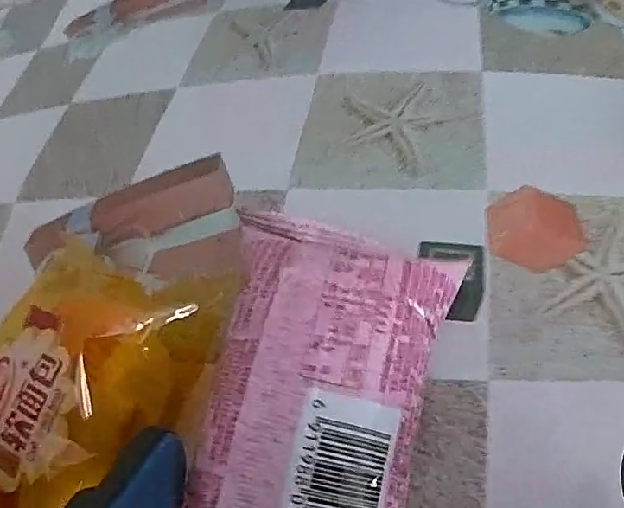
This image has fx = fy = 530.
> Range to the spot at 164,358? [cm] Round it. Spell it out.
Thirteen centimetres.
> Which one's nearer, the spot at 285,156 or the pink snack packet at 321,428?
The pink snack packet at 321,428.
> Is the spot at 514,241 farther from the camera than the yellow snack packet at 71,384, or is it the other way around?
The spot at 514,241.
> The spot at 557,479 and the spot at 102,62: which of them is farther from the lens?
The spot at 102,62.
